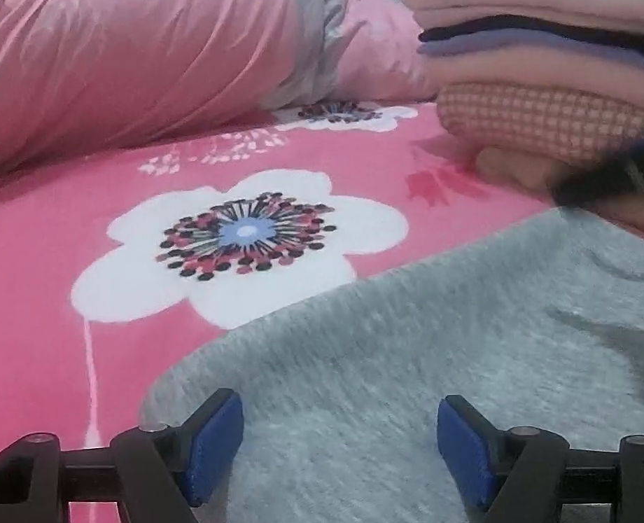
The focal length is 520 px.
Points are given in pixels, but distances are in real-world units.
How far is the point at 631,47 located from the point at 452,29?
0.190 metres

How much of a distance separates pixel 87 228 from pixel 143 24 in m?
0.258

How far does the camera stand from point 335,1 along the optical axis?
0.721 m

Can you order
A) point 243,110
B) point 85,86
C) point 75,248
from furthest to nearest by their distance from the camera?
1. point 243,110
2. point 85,86
3. point 75,248

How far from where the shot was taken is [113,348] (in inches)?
10.05

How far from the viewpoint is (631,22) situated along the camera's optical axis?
290 millimetres

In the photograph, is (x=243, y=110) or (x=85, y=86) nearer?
(x=85, y=86)

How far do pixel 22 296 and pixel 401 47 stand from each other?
26.63 inches

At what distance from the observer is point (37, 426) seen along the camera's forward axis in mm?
201

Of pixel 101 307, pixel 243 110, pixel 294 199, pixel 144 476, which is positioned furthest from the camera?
pixel 243 110

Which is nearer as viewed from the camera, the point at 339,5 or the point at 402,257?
the point at 402,257

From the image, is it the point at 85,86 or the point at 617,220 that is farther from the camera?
the point at 85,86

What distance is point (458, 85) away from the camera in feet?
1.620

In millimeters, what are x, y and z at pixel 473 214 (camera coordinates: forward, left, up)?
(396, -117, 37)

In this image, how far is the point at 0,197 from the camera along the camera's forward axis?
487mm

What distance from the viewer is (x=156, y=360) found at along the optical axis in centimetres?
24.3

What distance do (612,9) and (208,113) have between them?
47.4 centimetres

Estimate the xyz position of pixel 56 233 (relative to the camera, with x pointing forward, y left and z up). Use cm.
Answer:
(39.6, 22.0, 2.5)

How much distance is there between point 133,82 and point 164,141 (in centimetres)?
8.9

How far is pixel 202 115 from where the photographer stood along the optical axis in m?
0.623

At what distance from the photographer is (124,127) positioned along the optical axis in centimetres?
57.0

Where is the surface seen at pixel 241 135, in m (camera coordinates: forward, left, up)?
(0.622, 0.098, 0.153)

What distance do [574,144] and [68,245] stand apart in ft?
1.351
